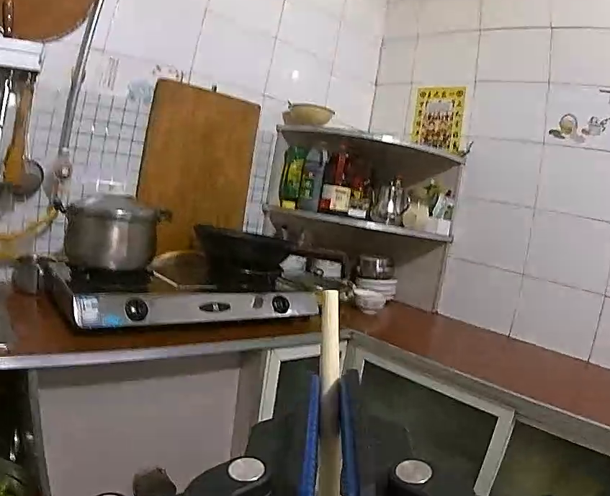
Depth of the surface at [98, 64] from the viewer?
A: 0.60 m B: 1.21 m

B: 1.21 m

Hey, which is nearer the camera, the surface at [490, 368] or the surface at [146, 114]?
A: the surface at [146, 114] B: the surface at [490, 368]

B: the surface at [490, 368]

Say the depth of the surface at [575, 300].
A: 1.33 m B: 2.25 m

A: 1.33 m

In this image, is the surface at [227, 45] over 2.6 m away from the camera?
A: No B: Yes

A: No

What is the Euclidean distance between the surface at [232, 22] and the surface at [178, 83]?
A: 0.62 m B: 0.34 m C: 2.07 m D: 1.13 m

B: 0.34 m

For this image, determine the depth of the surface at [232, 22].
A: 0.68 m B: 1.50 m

B: 1.50 m

